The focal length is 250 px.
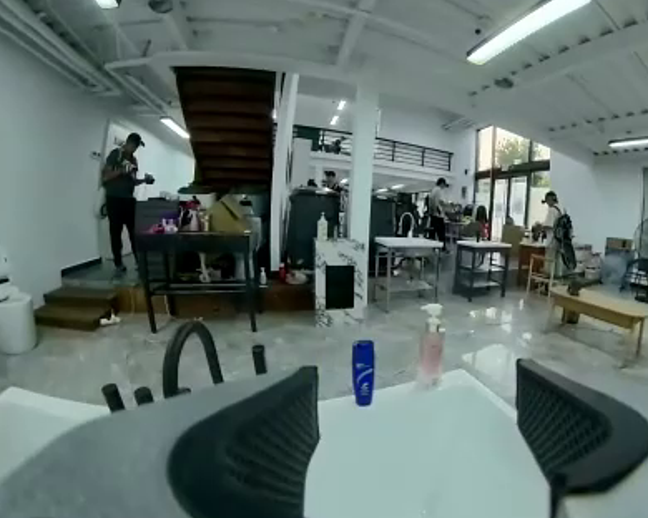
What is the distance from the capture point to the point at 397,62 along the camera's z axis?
2360mm

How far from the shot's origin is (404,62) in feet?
7.629

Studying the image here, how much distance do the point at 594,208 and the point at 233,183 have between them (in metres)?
7.496

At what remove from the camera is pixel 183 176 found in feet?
19.809

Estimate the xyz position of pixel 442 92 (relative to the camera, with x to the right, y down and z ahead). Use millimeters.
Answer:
(1418, -2245, 2650)

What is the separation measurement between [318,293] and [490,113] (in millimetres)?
3482

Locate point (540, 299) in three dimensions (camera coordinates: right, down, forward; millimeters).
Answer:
(3021, 649, 2665)

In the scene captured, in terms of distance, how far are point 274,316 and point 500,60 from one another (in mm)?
3660

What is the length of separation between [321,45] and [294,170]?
6.217 feet

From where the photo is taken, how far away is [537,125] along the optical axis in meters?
2.851

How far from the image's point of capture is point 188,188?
3333 millimetres

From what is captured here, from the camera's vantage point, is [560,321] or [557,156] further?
[557,156]

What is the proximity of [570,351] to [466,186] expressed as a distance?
14.975 feet

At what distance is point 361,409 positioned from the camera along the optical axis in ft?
1.990

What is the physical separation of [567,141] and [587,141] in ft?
1.368

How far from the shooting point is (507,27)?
3.457 feet

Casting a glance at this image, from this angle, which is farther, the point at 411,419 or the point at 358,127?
the point at 358,127

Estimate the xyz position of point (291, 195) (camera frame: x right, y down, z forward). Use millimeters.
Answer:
(-387, -726, 2936)

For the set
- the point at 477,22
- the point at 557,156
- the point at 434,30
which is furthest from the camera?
the point at 557,156

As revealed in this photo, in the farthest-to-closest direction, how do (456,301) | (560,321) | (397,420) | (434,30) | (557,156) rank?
(557,156)
(456,301)
(560,321)
(434,30)
(397,420)

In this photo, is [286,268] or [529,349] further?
[286,268]

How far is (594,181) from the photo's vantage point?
3.246 meters

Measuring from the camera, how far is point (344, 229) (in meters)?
3.199
